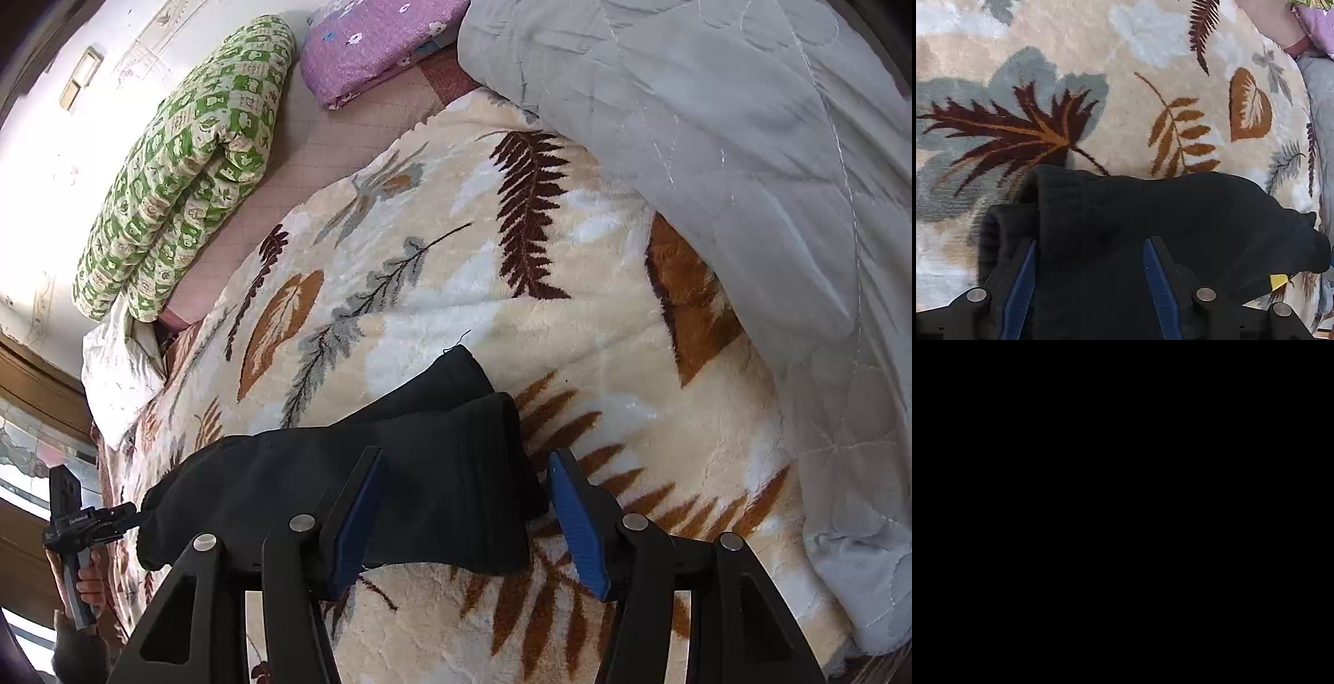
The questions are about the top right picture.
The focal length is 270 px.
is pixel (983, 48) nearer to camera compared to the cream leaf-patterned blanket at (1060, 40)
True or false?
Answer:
true
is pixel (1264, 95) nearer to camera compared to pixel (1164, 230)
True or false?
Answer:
false
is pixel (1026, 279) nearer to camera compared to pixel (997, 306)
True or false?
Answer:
false
